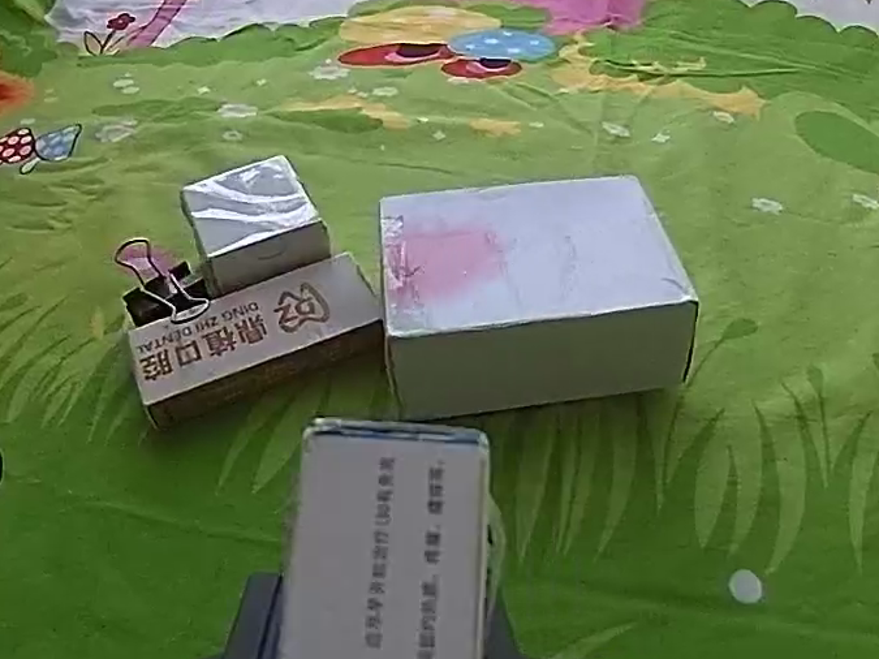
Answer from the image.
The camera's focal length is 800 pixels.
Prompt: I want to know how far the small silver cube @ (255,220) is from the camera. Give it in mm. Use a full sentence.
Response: The small silver cube @ (255,220) has a depth from the camera of 257 mm.

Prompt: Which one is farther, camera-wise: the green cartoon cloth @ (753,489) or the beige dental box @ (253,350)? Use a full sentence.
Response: Out of the green cartoon cloth @ (753,489) and the beige dental box @ (253,350), the one further from the camera is the beige dental box.

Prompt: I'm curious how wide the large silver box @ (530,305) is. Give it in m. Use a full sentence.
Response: To fit around the large silver box @ (530,305), the fingers should spread 0.087 m.

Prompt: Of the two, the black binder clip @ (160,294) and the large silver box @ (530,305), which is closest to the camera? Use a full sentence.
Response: Of the black binder clip @ (160,294) and the large silver box @ (530,305), the camera is closer to the large silver box.

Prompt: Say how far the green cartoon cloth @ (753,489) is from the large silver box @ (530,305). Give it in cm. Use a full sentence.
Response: The distance separating the green cartoon cloth @ (753,489) and the large silver box @ (530,305) is roughly 8.4 cm.

